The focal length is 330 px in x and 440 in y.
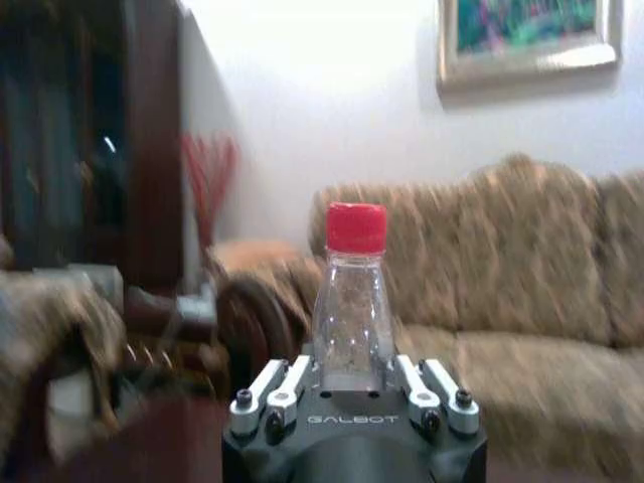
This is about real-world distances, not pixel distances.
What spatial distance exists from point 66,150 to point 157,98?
71.7 centimetres

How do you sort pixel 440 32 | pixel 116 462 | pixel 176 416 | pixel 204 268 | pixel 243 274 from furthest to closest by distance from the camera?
1. pixel 204 268
2. pixel 440 32
3. pixel 243 274
4. pixel 176 416
5. pixel 116 462

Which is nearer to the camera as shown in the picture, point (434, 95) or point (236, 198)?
point (434, 95)

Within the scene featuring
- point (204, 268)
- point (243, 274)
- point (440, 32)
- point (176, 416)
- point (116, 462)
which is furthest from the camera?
point (204, 268)

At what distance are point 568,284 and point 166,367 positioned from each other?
168.6cm

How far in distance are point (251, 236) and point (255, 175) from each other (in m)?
0.312

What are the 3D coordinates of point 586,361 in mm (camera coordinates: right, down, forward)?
(829, 269, 1019)

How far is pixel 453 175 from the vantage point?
5.761ft

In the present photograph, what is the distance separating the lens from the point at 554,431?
777 mm

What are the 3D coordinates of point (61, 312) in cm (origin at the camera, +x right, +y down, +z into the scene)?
(-68.2, 12.6, 85.0)

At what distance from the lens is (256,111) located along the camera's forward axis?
2.202 m

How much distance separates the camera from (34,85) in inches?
94.41

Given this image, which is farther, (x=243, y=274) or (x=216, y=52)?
(x=216, y=52)

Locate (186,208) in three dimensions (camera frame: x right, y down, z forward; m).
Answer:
(-1.021, -0.220, 2.446)

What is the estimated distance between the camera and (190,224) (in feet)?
8.017

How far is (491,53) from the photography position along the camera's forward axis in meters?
1.668

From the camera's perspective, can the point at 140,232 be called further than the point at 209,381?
Yes

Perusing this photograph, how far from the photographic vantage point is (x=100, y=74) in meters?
2.144

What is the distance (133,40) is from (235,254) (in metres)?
1.296

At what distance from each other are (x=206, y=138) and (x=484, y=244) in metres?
1.901

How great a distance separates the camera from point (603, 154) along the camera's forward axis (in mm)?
1511

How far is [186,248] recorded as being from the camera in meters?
2.458

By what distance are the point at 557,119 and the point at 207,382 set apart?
1.873 m
